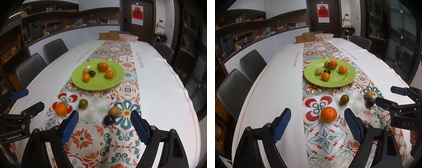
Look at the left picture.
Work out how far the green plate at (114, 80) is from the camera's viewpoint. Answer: The green plate at (114, 80) sits 0.284 m from the camera.
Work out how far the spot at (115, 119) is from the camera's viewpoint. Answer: The spot at (115, 119) sits 0.195 m from the camera.
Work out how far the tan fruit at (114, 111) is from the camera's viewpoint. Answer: The tan fruit at (114, 111) sits 0.191 m from the camera.
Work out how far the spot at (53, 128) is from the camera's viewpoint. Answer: The spot at (53, 128) sits 0.065 m from the camera.
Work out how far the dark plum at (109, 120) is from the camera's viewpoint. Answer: The dark plum at (109, 120) sits 0.176 m from the camera.
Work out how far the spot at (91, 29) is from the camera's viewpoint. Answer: The spot at (91, 29) sits 1.581 m from the camera.
